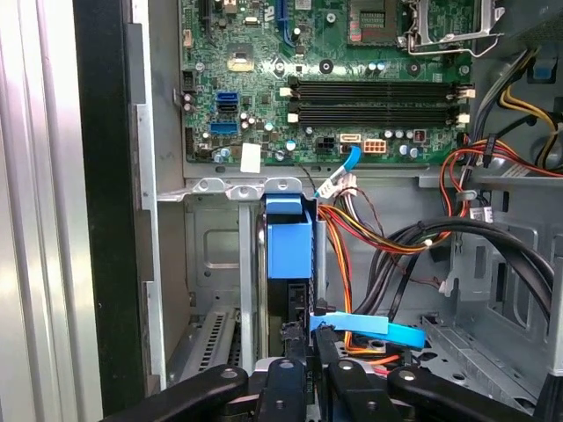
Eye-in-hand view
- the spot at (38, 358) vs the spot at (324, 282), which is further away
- Of the pair the spot at (38, 358) and the spot at (324, 282), the one farther out is the spot at (38, 358).
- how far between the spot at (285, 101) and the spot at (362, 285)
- The segment joining the spot at (285, 101) and the spot at (362, 285) has a length of 0.181 m.
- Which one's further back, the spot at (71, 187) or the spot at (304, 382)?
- Of the spot at (71, 187) and the spot at (304, 382), the one sitting further away is the spot at (71, 187).
